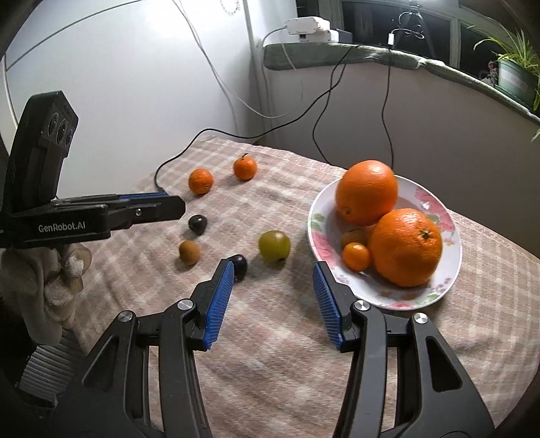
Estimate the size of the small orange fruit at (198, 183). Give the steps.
Physical span ~ 4.0 cm
Endpoints: (194, 193), (206, 169)
Apparent span = sqrt((206 - 194)**2 + (193 - 169)**2) = 27 px
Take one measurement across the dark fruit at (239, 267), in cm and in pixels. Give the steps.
Physical span ~ 2.5 cm
Endpoints: (235, 254), (243, 278)
Apparent span = sqrt((243 - 235)**2 + (278 - 254)**2) = 25 px
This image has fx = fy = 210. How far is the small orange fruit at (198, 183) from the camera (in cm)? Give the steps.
Depth = focal length * physical span / apparent span = 210 * 4.0 / 27 = 31.1 cm
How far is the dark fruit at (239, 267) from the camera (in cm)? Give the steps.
Depth = focal length * physical span / apparent span = 210 * 2.5 / 25 = 21.0 cm
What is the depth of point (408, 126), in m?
0.399
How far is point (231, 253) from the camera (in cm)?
22.9
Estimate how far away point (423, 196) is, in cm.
21.2
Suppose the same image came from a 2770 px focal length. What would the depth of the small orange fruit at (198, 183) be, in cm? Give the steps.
Depth = focal length * physical span / apparent span = 2770 * 4.0 / 27 = 410.4 cm
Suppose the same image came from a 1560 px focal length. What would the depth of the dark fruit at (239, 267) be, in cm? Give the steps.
Depth = focal length * physical span / apparent span = 1560 * 2.5 / 25 = 156.0 cm
